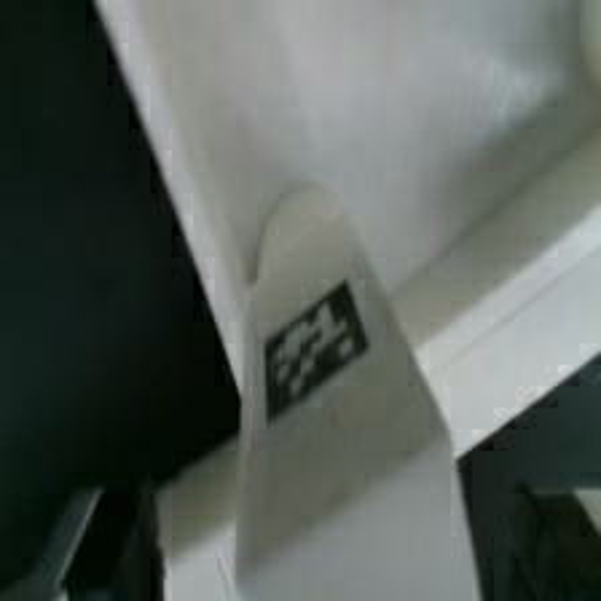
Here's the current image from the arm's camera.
**Question:** Give a pixel on a panel, and its distance along the optical axis in centimeters.
**Answer:** column 403, row 135, 14 cm

**Question:** Identify the one closer to the camera: the point at column 449, row 44 or the point at column 350, row 371.
**Answer:** point at column 350, row 371

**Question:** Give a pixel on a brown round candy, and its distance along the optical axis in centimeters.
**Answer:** not visible

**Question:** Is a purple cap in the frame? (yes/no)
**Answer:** no

**Question:** between the point at column 425, row 411 and the point at column 156, row 84 which is further from camera
**Answer:** point at column 156, row 84

